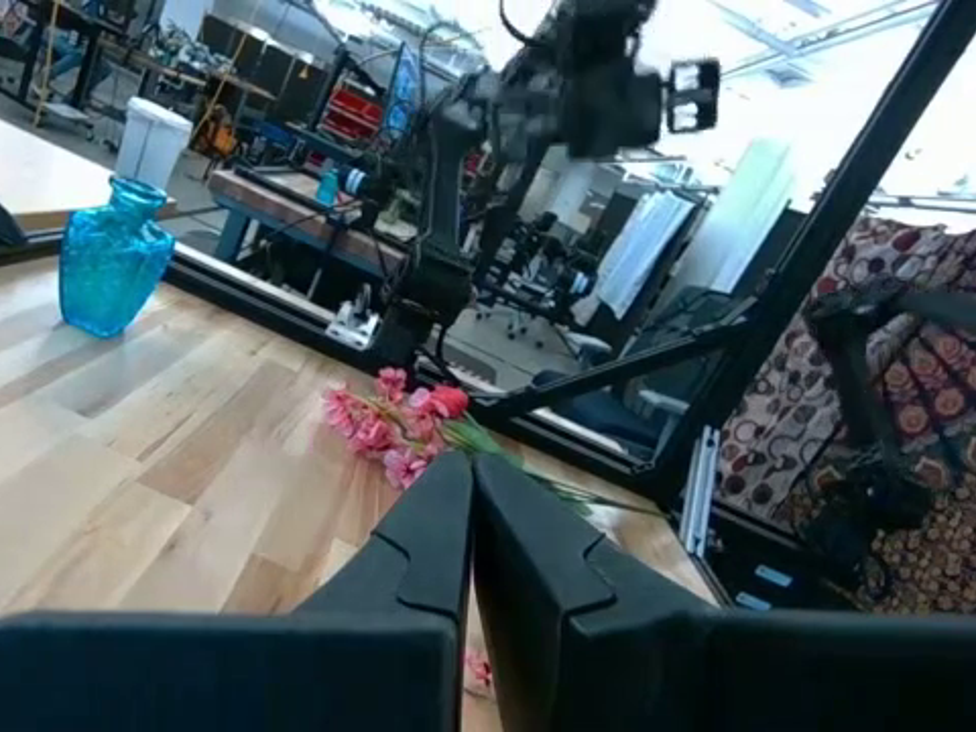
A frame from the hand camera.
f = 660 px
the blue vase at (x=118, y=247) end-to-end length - 5 inches.
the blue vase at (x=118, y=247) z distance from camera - 21 inches.
